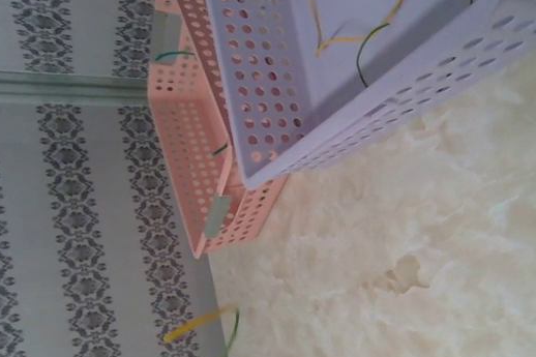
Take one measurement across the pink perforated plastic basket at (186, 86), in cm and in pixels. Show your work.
Real size ≈ 29.9 cm
Opposite edges: (181, 25), (246, 240)
Apparent size = √((246 − 181)² + (240 − 25)²) = 225 px
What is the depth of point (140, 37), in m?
0.67
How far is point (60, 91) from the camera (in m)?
0.73
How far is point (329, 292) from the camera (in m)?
0.41
